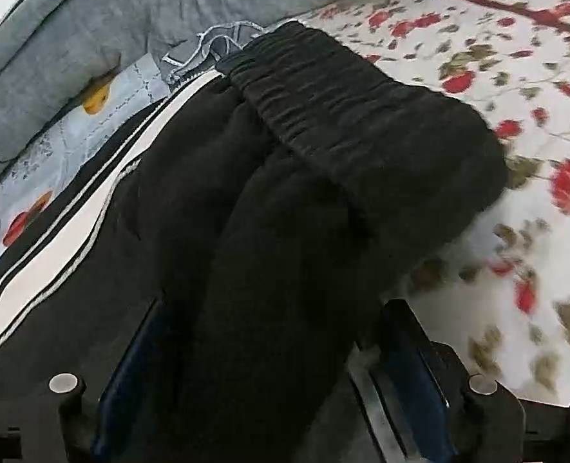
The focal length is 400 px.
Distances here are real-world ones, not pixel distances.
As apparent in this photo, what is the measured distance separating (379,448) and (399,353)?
29 millimetres

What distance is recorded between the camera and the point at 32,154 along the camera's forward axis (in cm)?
42.3

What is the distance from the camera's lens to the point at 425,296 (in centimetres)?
11.9

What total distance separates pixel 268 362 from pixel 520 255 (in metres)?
0.08

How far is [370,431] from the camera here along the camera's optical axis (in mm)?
101

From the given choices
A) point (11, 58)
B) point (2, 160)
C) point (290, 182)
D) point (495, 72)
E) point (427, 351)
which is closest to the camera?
point (427, 351)

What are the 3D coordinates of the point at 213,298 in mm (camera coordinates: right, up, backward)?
(-20, -19, -108)

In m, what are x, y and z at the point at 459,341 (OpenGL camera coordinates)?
(0.051, -0.033, -0.105)

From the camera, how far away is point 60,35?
1.101 ft

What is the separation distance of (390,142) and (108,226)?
150 mm

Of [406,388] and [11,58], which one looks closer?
[406,388]

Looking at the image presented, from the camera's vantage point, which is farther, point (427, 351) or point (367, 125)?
point (367, 125)

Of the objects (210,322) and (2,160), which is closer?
(210,322)

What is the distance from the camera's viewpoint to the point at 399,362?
0.10 meters

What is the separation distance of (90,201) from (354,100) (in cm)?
17.4

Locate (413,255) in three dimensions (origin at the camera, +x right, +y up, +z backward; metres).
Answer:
(0.033, -0.006, -0.098)

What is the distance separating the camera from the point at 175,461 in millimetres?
96

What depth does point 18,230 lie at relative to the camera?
35.7 centimetres

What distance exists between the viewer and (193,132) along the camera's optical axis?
15.0cm

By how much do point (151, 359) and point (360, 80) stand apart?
0.11 meters

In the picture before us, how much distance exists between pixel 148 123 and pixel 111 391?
0.568 feet

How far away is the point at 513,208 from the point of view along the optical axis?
12.1 cm

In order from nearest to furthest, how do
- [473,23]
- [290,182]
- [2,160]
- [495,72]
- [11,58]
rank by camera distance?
[290,182] → [495,72] → [473,23] → [11,58] → [2,160]
